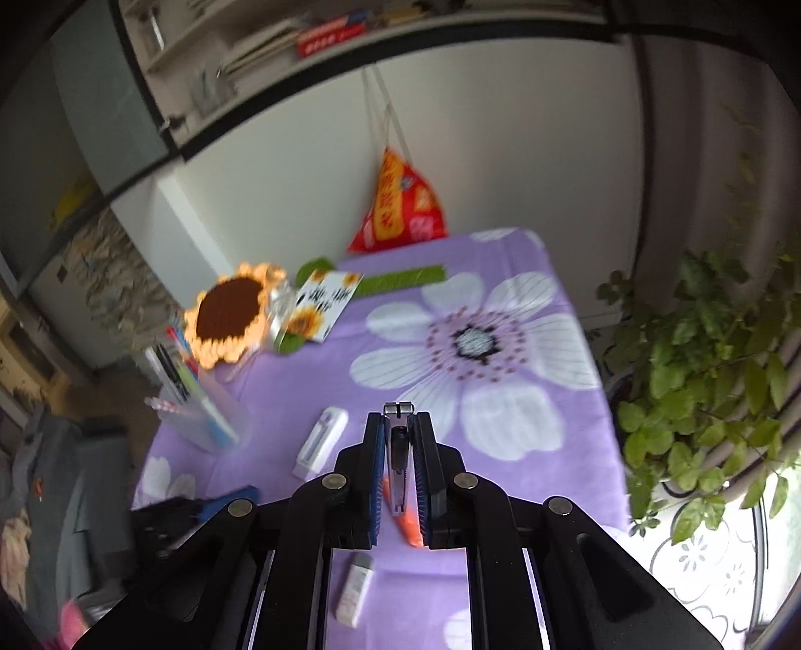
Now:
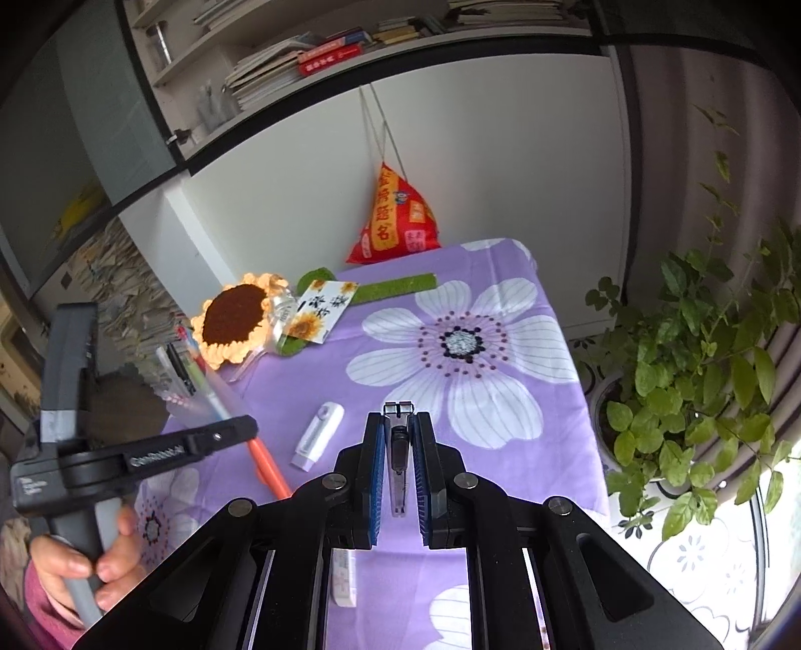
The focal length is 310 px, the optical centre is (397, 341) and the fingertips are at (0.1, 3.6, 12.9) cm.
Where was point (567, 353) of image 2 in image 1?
[589, 356]
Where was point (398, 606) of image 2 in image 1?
[411, 627]
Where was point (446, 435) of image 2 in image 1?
[461, 445]
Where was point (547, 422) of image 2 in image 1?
[570, 433]
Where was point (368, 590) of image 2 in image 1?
[380, 611]
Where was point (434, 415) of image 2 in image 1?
[448, 423]
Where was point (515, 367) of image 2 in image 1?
[534, 371]
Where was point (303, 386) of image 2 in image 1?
[303, 388]
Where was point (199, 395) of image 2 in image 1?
[192, 400]
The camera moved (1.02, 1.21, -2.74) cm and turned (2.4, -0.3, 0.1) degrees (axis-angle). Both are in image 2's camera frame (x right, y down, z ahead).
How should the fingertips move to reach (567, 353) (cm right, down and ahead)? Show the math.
Same point in image 1: (589, 356)
Lens distortion: too large to triangulate
Depth by eye ≈ 27.7 cm
Right of the camera ≈ 17.1 cm
Down from the camera ≈ 1.2 cm
Offset = (right, down, depth) − fingertips = (17.1, 1.2, 27.7) − (0.1, 3.6, 12.9) = (17.0, -2.4, 14.8) cm
Between the fingers? no
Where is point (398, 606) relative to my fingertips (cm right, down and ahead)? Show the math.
Same point in image 1: (411, 627)
Lens distortion: too large to triangulate
Depth by eye ≈ 16.5 cm
Right of the camera ≈ 0.0 cm
Down from the camera ≈ 19.5 cm
Offset = (right, down, depth) − fingertips = (0.0, 19.5, 16.5) − (0.1, 3.6, 12.9) = (-0.1, 15.9, 3.6) cm
Between the fingers? no
